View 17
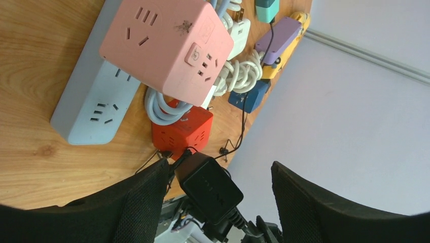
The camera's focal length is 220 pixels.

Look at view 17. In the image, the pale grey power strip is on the left.
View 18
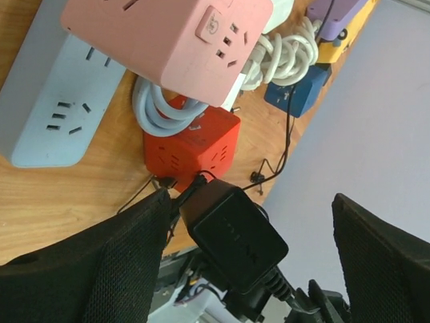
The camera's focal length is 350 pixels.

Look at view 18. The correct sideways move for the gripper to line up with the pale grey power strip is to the left.
